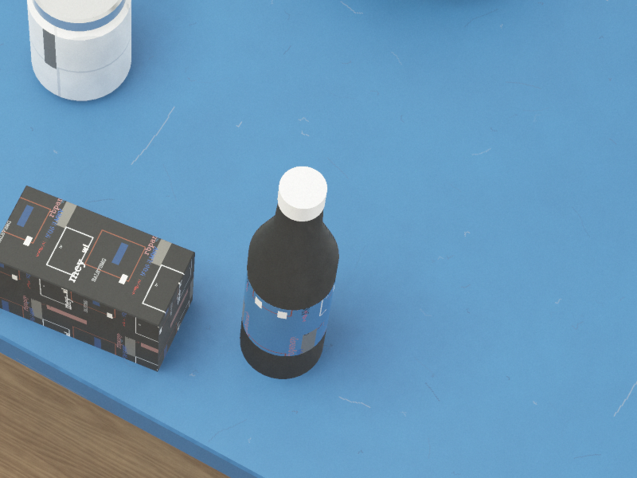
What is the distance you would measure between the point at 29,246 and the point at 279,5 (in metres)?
0.316

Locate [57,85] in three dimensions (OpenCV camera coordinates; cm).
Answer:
(-19.3, -11.3, 168.0)

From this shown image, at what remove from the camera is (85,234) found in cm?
156.2

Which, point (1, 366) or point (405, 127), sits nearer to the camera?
point (405, 127)

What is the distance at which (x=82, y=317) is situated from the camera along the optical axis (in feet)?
5.161

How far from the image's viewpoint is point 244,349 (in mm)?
1605

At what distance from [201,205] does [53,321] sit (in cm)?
14.6

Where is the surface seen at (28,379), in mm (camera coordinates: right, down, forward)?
(-312, 151, 2448)

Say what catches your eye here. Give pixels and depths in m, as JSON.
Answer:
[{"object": "bottle", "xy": [290, 280], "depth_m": 1.477}]

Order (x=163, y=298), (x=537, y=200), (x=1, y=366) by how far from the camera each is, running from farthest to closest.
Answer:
1. (x=1, y=366)
2. (x=537, y=200)
3. (x=163, y=298)

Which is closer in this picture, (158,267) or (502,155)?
(158,267)

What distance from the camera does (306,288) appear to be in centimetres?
148.4

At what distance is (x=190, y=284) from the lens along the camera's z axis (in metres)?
1.596

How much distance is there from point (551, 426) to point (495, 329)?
0.272ft

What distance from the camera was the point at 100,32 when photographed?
63.74 inches

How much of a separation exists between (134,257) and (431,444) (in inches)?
9.72

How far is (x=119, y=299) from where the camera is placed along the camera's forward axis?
5.059 ft

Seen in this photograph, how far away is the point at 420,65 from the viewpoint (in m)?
1.735
